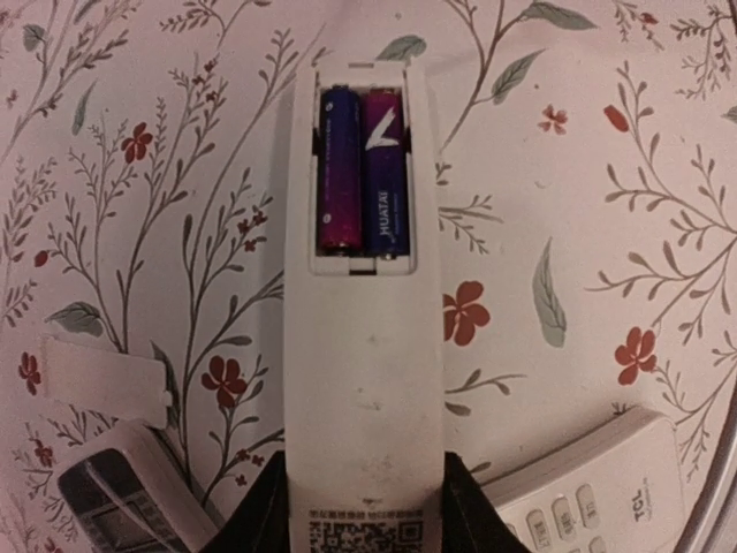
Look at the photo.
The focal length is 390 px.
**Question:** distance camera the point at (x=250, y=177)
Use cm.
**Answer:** 11.5 cm

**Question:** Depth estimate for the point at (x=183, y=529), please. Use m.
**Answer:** 0.095 m

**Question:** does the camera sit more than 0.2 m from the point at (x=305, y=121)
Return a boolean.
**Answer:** False

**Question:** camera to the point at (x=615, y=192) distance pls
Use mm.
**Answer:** 108 mm

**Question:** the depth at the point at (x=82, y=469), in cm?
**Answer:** 9.7 cm

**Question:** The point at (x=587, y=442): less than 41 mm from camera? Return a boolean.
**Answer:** False

